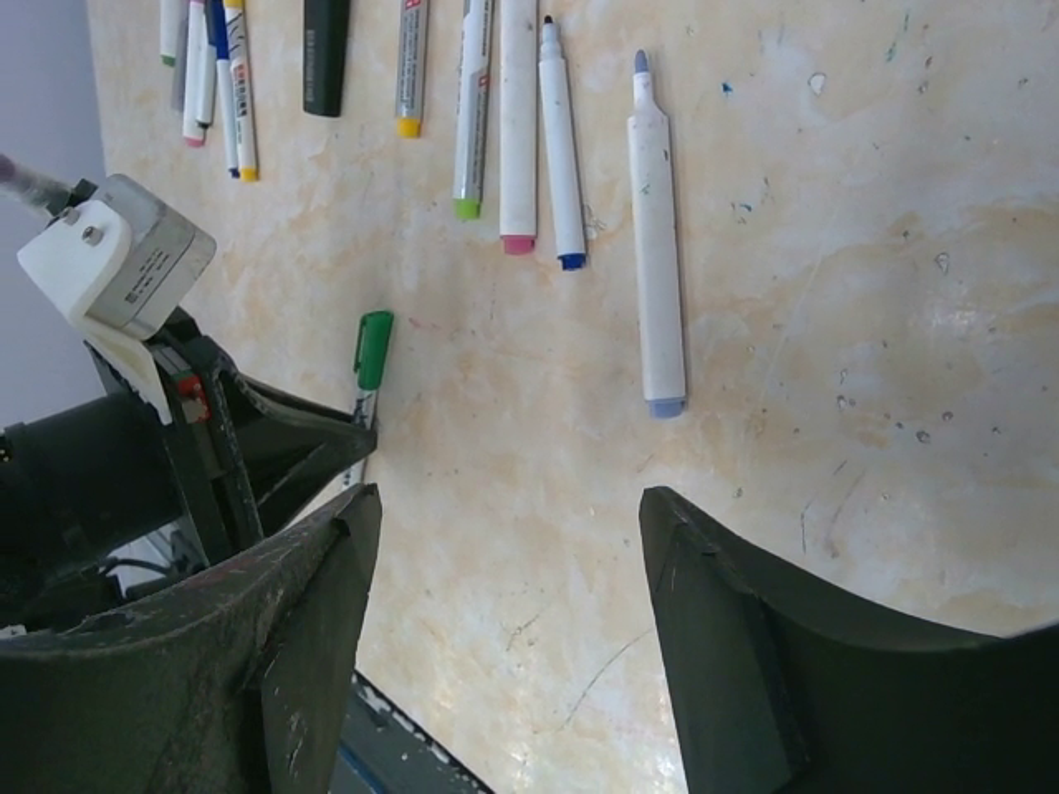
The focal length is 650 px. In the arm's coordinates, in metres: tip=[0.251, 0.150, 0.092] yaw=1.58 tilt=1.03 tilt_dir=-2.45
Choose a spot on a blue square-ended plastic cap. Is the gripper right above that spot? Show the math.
Blue square-ended plastic cap: pixel (664, 409)
Spot straight below the gripper: (702, 442)
Offset right in the picture ≈ -0.009 m
Offset up in the picture ≈ 0.011 m
Picture right, in the arm's axes = (cos(yaw), sin(yaw)) = (cos(1.58), sin(1.58)) = (-0.009, 1.000)
Picture up, in the arm's axes = (-sin(yaw), cos(yaw)) = (-1.000, -0.009)
Move = offset right · picture right + offset up · picture up = -0.009 · (-0.009, 1.000) + 0.011 · (-1.000, -0.009) = (-0.011, -0.009) m
Target = tip + move = (0.251, 0.150) + (-0.011, -0.009) = (0.240, 0.141) m
Distance to move = √((-0.011)² + (-0.009)²) = 0.014 m
Lined up (within 0.02 m)? 0.014 < 0.02, so yes
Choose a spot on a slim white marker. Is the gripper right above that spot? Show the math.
Slim white marker: pixel (649, 124)
Spot straight below the gripper: (702, 442)
Offset right in the picture ≈ -0.015 m
Offset up in the picture ≈ 0.097 m
Picture right, in the arm's axes = (cos(yaw), sin(yaw)) = (cos(1.58), sin(1.58)) = (-0.009, 1.000)
Picture up, in the arm's axes = (-sin(yaw), cos(yaw)) = (-1.000, -0.009)
Move = offset right · picture right + offset up · picture up = -0.015 · (-0.009, 1.000) + 0.097 · (-1.000, -0.009) = (-0.097, -0.016) m
Target = tip + move = (0.251, 0.150) + (-0.097, -0.016) = (0.154, 0.134) m
Distance to move = √((-0.097)² + (-0.016)²) = 0.098 m
Lined up (within 0.02 m)? 0.098 ≥ 0.02, so no
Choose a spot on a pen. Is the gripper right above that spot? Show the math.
Pen: pixel (472, 111)
Spot straight below the gripper: (702, 442)
Offset right in the picture ≈ -0.097 m
Offset up in the picture ≈ 0.117 m
Picture right, in the arm's axes = (cos(yaw), sin(yaw)) = (cos(1.58), sin(1.58)) = (-0.009, 1.000)
Picture up, in the arm's axes = (-sin(yaw), cos(yaw)) = (-1.000, -0.009)
Move = offset right · picture right + offset up · picture up = -0.097 · (-0.009, 1.000) + 0.117 · (-1.000, -0.009) = (-0.116, -0.098) m
Target = tip + move = (0.251, 0.150) + (-0.116, -0.098) = (0.135, 0.052) m
Distance to move = √((-0.116)² + (-0.098)²) = 0.152 m
Lined up (within 0.02 m)? 0.152 ≥ 0.02, so no
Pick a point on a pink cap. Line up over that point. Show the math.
Pink cap: pixel (517, 243)
Spot straight below the gripper: (702, 442)
Offset right in the picture ≈ -0.074 m
Offset up in the picture ≈ 0.066 m
Picture right, in the arm's axes = (cos(yaw), sin(yaw)) = (cos(1.58), sin(1.58)) = (-0.009, 1.000)
Picture up, in the arm's axes = (-sin(yaw), cos(yaw)) = (-1.000, -0.009)
Move = offset right · picture right + offset up · picture up = -0.074 · (-0.009, 1.000) + 0.066 · (-1.000, -0.009) = (-0.065, -0.075) m
Target = tip + move = (0.251, 0.150) + (-0.065, -0.075) = (0.186, 0.075) m
Distance to move = √((-0.065)² + (-0.075)²) = 0.099 m
Lined up to begin with (within 0.02 m)? 0.099 ≥ 0.02, so no
